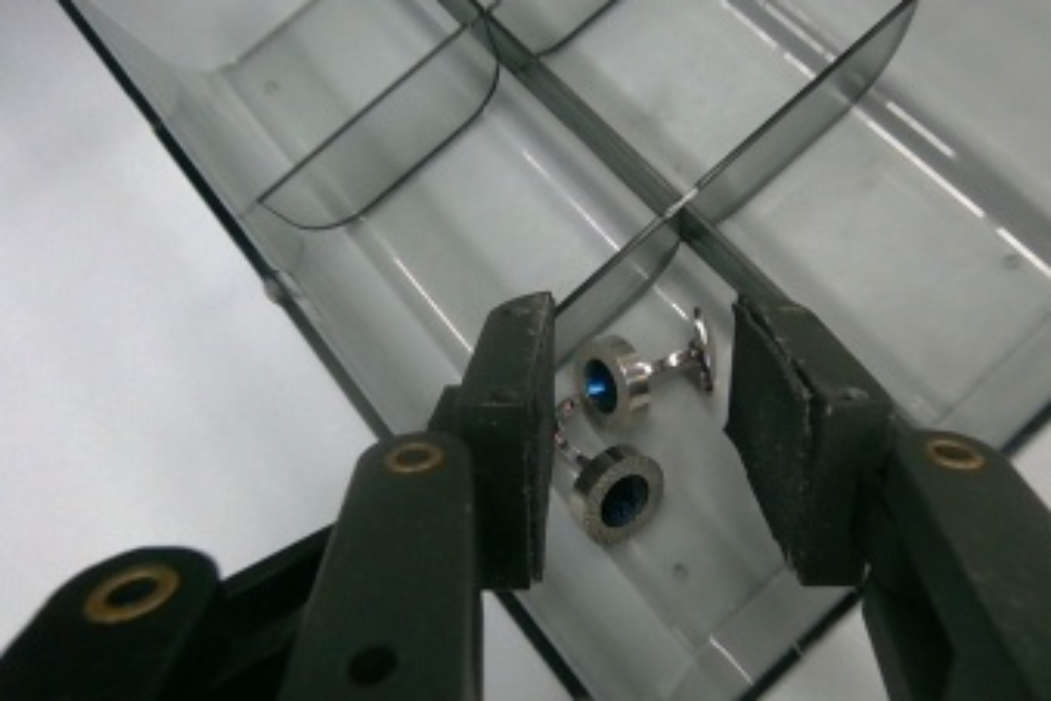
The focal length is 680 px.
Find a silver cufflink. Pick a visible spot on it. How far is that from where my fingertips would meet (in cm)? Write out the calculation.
Where the fingertips would meet: at (659, 367), depth ≈ 11.2 cm
Silver cufflink: at (615, 376), depth ≈ 12.8 cm
Ahead = object depth − fingertip depth = 12.8 − 11.2 = 1.6 cm
Right of the fingertips ≈ -0.7 cm
Down from the fingertips ≈ 0.3 cm
Total distance = √(ahead² + right² + down²) = √(1.6² + (-0.7)² + 0.3²) = 1.8 cm
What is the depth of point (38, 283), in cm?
16.6
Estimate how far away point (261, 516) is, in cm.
14.2
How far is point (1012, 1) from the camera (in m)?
0.146
